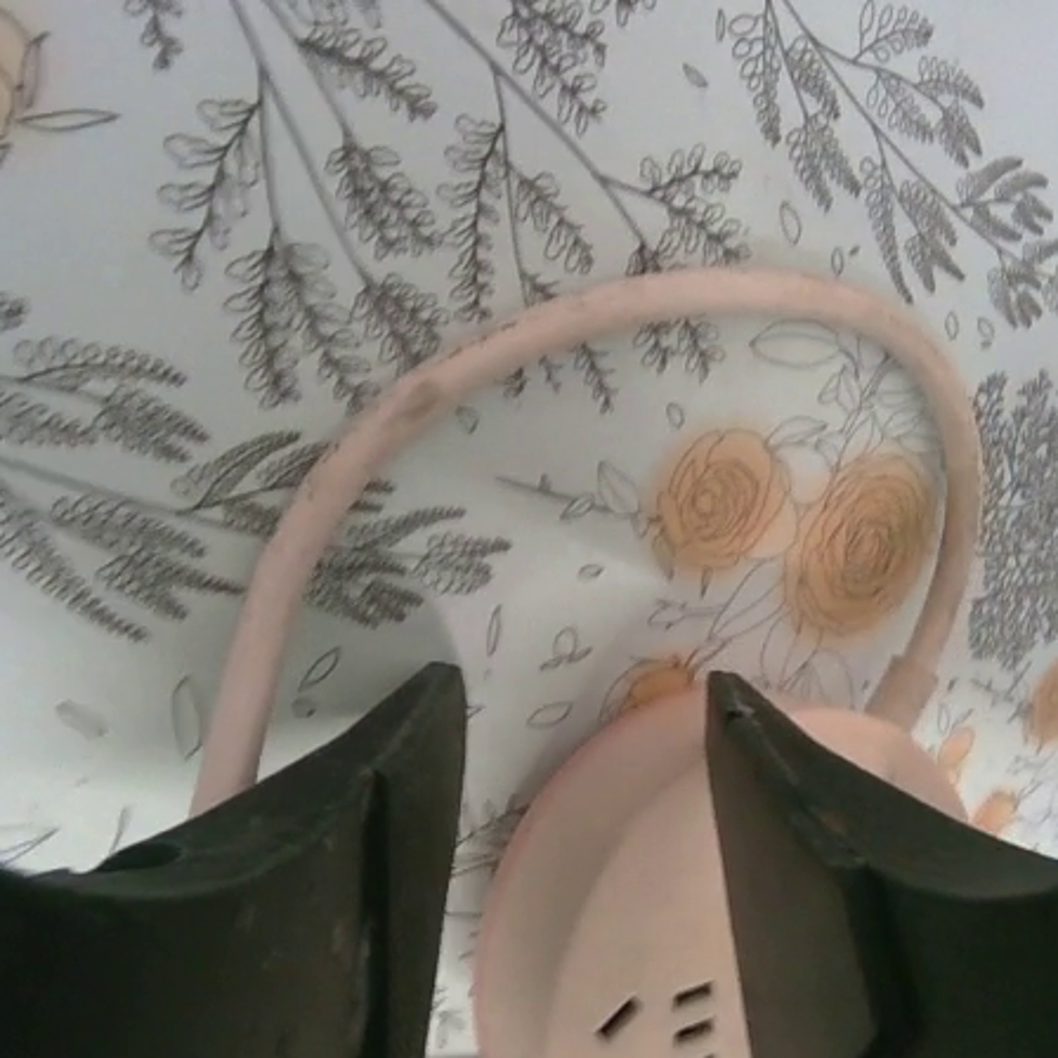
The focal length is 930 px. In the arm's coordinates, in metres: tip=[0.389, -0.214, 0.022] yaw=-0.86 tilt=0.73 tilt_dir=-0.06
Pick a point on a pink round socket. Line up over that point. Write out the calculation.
Pink round socket: pixel (605, 945)
Going straight down, the gripper lands at: (540, 654)
Gap right in the picture ≈ -0.003 m
Gap up in the picture ≈ -0.042 m
Picture right, in the arm's axes = (cos(yaw), sin(yaw)) = (cos(-0.86), sin(-0.86)) = (0.652, -0.758)
Picture up, in the arm's axes = (-sin(yaw), cos(yaw)) = (0.758, 0.652)
Move = gap right × picture right + gap up × picture up = -0.003 × (0.652, -0.758) + (-0.042) × (0.758, 0.652) = (-0.034, -0.025) m
Target = tip + move = (0.389, -0.214) + (-0.034, -0.025) = (0.355, -0.239) m
Distance to move = √((-0.034)² + (-0.025)²) = 0.042 m
Lined up before the move (within 0.02 m)? 0.042 ≥ 0.02, so no
